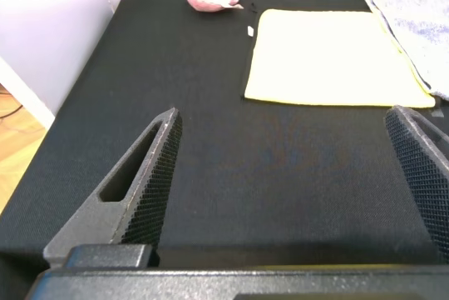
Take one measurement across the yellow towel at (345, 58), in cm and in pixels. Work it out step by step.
True size ~ 27.8 cm
Edges: (253, 56), (407, 60)
Size in the image = sqrt((407 - 253)**2 + (60 - 56)**2) = 154 px
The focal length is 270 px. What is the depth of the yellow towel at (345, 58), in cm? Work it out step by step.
Distance = focal length * true size / size in the image = 270 * 27.8 / 154 = 48.7 cm
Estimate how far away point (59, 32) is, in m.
0.460
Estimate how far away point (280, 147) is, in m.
0.377
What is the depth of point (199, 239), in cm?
29.6
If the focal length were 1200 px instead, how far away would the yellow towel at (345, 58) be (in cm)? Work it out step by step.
Distance = focal length * true size / size in the image = 1200 * 27.8 / 154 = 216.6 cm
